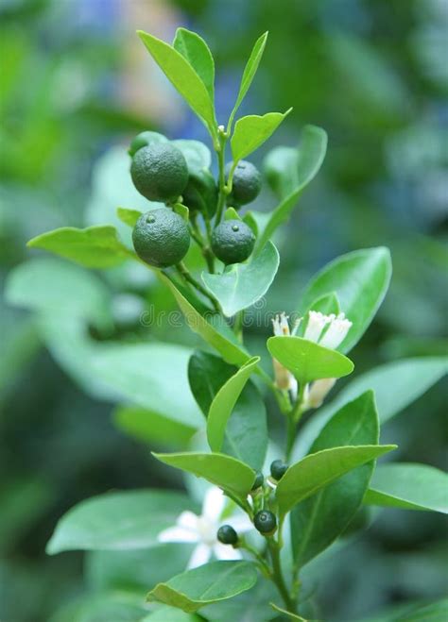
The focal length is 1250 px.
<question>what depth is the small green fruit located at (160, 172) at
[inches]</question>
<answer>It's 14.0 in away.</answer>
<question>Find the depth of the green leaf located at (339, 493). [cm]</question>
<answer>Looks like 37.8 cm.</answer>
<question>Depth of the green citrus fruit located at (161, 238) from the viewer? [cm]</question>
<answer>The camera is 34.9 cm from the green citrus fruit located at (161, 238).</answer>
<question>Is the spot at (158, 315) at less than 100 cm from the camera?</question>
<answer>yes</answer>
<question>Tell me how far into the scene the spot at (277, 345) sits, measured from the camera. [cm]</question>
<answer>That's 34.7 cm.</answer>
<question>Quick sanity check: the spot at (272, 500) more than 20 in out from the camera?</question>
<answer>no</answer>
